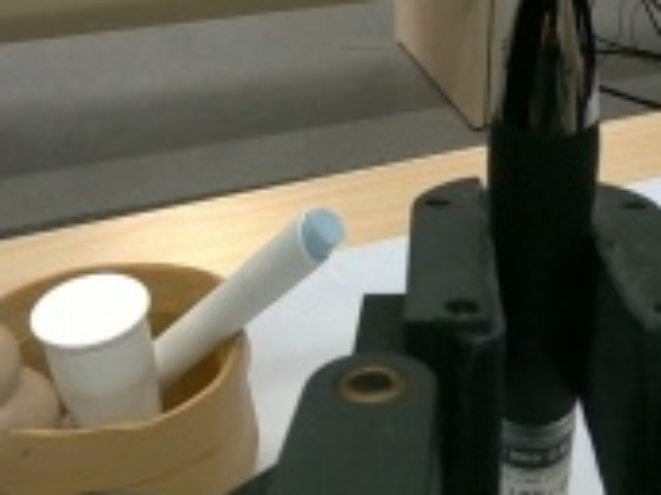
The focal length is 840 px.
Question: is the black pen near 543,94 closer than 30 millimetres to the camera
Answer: no

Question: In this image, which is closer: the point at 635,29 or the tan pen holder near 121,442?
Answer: the tan pen holder near 121,442

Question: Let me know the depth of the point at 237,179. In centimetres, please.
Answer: 176.2 centimetres

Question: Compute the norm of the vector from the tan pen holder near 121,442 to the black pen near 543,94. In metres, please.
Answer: 0.158 metres

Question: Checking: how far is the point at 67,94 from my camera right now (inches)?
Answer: 84.2 inches

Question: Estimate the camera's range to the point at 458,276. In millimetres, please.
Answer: 84 millimetres

